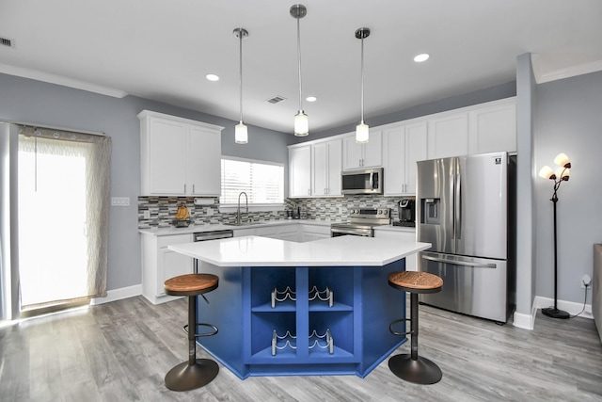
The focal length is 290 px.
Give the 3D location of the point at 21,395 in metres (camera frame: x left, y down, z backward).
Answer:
(1.80, 1.26, -1.85)

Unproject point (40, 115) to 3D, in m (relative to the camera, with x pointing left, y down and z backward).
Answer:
(2.83, -0.93, -3.12)

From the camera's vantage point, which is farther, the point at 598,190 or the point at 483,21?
the point at 598,190

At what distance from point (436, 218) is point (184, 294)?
9.03 ft

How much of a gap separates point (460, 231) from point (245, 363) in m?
2.51

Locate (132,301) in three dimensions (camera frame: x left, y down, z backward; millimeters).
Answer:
(2105, 1255, -3574)

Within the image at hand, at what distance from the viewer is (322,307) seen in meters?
2.07

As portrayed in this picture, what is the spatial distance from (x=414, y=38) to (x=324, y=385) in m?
2.82

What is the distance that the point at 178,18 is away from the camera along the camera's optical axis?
2.19m

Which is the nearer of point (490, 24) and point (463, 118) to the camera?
point (490, 24)

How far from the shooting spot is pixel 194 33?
2.39 meters

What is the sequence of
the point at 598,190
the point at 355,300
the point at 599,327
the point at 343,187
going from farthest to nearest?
the point at 343,187, the point at 598,190, the point at 599,327, the point at 355,300

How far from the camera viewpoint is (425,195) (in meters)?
3.38

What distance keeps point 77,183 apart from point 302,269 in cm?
298

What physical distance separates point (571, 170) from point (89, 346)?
5082 millimetres

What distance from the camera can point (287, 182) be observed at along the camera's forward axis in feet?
19.2

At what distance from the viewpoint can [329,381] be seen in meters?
2.00

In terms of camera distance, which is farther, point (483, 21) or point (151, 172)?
point (151, 172)

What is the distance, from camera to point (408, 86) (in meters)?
3.51

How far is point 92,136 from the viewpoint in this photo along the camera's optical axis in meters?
3.42

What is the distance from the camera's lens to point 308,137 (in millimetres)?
6027

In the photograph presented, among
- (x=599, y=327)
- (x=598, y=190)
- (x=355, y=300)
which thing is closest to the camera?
(x=355, y=300)

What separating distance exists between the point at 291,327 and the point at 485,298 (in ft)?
6.83
